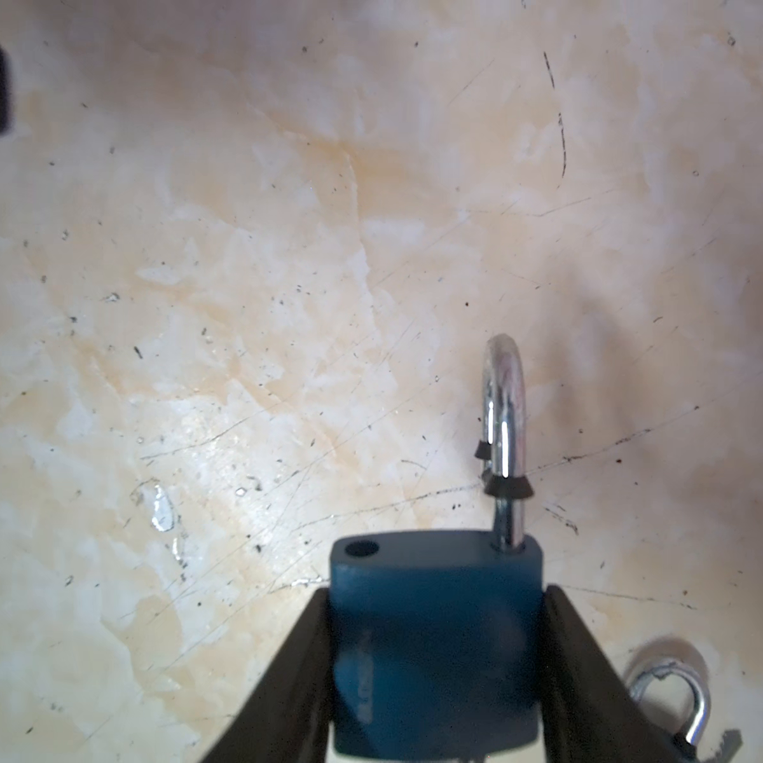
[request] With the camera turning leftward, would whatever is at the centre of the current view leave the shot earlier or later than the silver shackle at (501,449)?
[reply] later
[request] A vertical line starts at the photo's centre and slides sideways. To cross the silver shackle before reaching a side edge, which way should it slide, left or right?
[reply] right
